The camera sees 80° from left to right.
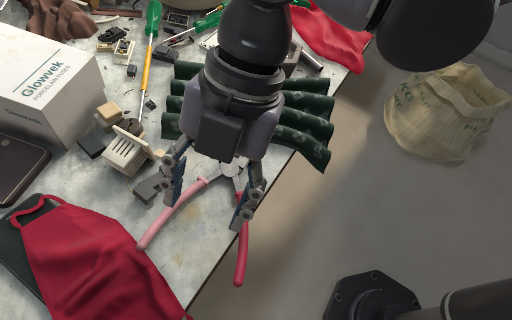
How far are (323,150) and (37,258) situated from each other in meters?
0.40

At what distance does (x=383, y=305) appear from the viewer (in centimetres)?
99.3

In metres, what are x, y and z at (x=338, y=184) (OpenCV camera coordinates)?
(0.365, 0.108, 1.345)

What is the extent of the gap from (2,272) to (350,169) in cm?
128.7

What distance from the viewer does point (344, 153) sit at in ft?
4.73

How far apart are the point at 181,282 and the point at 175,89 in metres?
0.29

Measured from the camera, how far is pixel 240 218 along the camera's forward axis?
322mm

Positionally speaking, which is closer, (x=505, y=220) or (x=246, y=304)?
(x=246, y=304)

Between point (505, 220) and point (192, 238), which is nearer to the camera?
point (192, 238)

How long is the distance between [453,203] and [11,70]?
1.61 meters

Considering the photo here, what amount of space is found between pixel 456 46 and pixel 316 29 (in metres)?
0.50

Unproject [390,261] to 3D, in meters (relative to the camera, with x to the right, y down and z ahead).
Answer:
(0.529, 0.399, 1.195)

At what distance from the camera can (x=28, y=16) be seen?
535mm

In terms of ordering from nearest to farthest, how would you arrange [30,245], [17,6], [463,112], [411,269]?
1. [30,245]
2. [17,6]
3. [411,269]
4. [463,112]

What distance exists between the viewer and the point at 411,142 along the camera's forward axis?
1453 mm

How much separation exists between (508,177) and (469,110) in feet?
1.86

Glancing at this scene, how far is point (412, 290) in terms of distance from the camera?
114.8cm

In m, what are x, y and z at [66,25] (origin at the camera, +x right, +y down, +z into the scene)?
(-0.320, -0.227, 0.514)

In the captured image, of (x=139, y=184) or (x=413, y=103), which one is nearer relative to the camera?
(x=139, y=184)

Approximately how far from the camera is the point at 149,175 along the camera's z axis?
0.41 m

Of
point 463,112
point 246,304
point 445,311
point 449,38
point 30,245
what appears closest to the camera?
point 449,38

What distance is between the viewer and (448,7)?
0.540 feet

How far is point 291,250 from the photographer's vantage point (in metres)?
1.15
